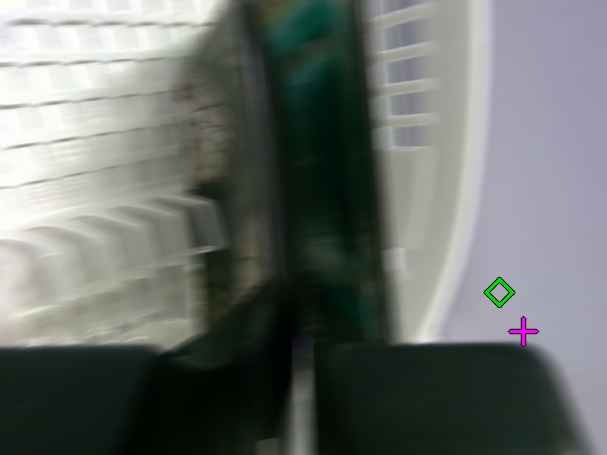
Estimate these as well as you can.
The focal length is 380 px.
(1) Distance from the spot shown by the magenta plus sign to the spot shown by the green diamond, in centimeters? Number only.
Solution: 5.2
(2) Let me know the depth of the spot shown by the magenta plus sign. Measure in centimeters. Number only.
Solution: 43.2
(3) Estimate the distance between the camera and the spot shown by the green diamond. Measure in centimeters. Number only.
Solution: 43.8
